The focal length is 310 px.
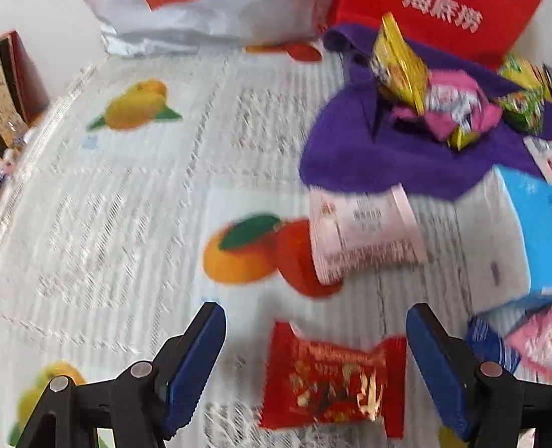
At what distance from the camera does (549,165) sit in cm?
23.8

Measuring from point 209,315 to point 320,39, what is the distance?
0.34 metres

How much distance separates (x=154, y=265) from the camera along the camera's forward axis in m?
0.17

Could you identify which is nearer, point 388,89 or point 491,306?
point 491,306

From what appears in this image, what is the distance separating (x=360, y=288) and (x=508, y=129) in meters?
0.29

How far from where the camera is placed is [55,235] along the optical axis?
172 millimetres

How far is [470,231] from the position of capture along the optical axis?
184 mm

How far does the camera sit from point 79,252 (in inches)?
6.64

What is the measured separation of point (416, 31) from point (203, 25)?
0.23m

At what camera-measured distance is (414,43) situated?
283mm

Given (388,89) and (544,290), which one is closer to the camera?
(544,290)

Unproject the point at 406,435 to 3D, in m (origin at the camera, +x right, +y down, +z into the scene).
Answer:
(0.067, 0.116, 0.127)

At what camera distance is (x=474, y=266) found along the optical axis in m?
0.17

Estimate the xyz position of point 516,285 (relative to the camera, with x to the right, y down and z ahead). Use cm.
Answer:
(13.2, 3.5, 13.0)

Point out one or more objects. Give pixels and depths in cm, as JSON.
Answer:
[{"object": "red pack", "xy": [333, 381], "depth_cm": 12.4}]

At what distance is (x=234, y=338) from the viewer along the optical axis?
15.3 cm

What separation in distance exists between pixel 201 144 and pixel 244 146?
0.03 metres
